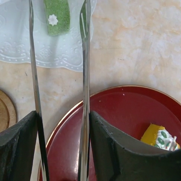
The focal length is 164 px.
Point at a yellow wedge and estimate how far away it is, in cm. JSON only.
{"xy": [159, 137], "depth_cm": 25.8}
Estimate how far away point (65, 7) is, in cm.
23.7
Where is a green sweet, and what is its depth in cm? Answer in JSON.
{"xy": [56, 14], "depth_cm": 23.5}
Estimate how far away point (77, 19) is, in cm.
27.8
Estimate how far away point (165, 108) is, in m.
0.300
